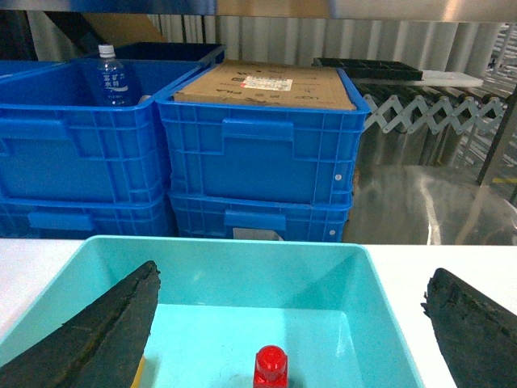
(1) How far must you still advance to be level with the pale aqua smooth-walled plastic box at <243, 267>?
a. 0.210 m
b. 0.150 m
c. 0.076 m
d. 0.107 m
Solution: a. 0.210 m
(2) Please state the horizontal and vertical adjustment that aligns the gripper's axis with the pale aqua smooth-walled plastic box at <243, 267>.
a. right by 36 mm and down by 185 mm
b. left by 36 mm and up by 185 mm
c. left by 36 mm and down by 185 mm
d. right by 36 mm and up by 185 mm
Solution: c. left by 36 mm and down by 185 mm
